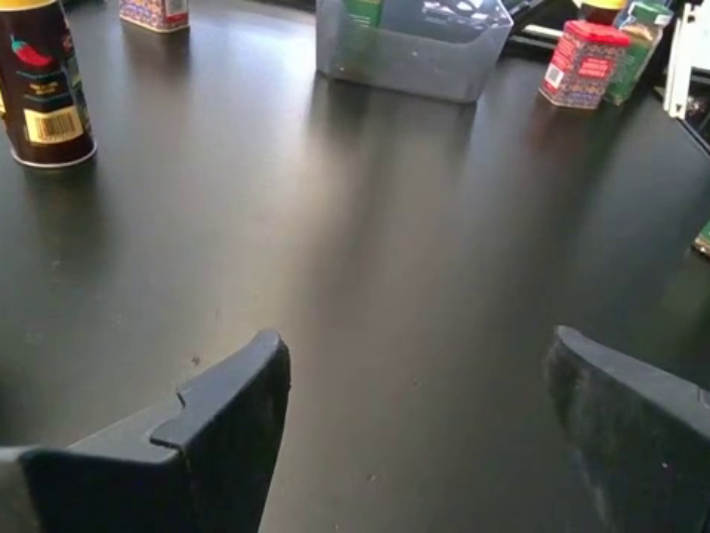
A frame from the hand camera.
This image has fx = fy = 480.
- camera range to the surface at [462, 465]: 239 millimetres
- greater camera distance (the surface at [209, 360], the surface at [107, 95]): the surface at [107, 95]
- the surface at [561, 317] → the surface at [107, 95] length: 454 millimetres
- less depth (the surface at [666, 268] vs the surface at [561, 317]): the surface at [561, 317]
